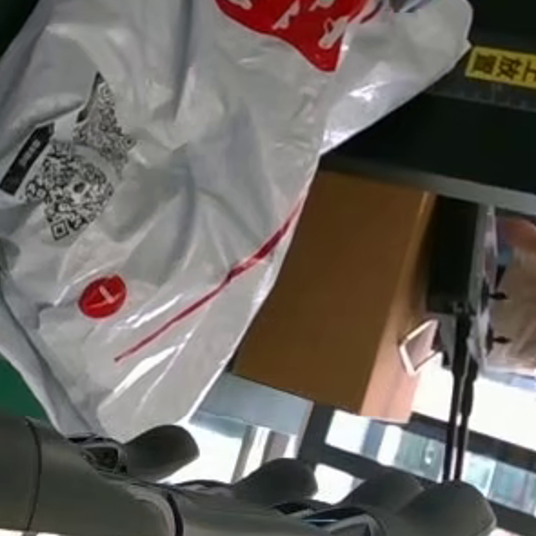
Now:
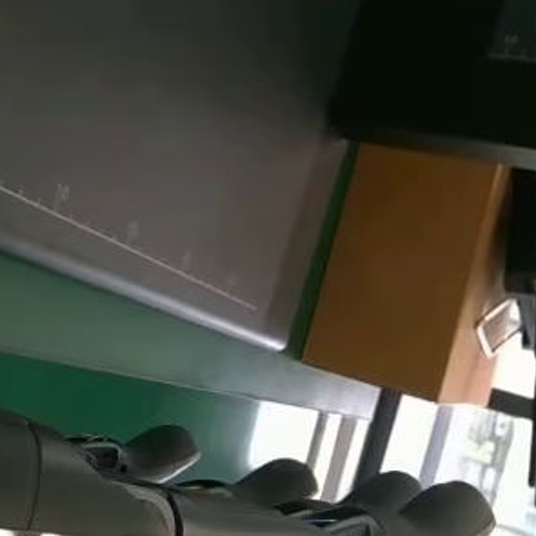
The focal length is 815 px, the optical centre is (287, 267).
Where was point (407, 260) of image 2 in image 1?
[337, 279]
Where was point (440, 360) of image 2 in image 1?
[364, 375]
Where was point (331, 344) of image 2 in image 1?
[261, 357]
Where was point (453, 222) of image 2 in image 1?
[381, 245]
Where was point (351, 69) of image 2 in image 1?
hidden
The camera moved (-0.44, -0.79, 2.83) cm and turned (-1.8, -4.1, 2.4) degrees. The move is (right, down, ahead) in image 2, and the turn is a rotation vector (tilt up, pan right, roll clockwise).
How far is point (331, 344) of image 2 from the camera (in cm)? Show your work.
In image 1: (261, 357)
Lens distortion: small
Without the rotation = (261, 357) rotated by (1.8, 4.1, -2.4) degrees = (323, 331)
Disparity in y = 331 - 344 = -13 px
Pixels from centre = 331 - 267 = 64 px
Depth = (focal length × move down - pixels from centre × move ahead) / disparity = (815 × (-0.79) - 64 × 2.83) / (-13) = (-643.85 - 181.12) / (-13) = -824.97 / (-13) = 63.5 cm
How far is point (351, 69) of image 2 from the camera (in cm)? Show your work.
In image 1: hidden, so can't triangulate
Estimated depth ≈ 50.5 cm
